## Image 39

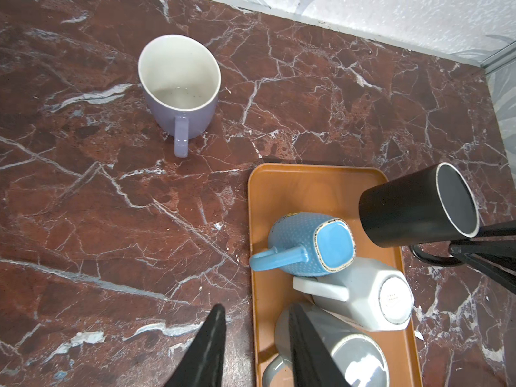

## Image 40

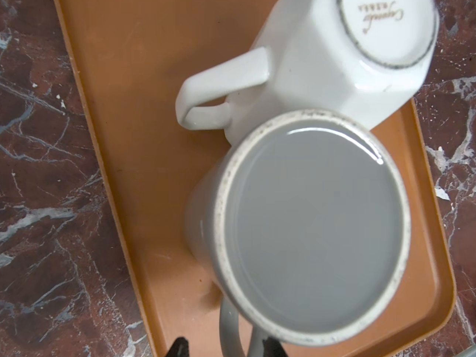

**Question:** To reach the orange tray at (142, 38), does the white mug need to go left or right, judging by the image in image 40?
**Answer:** left

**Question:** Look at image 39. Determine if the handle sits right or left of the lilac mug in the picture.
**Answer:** right

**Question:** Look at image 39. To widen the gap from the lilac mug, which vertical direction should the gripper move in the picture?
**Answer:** down

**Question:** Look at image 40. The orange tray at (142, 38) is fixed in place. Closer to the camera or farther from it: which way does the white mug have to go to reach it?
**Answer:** farther

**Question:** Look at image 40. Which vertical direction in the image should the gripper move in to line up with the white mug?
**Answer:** up

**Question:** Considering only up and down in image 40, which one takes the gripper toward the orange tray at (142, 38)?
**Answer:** up

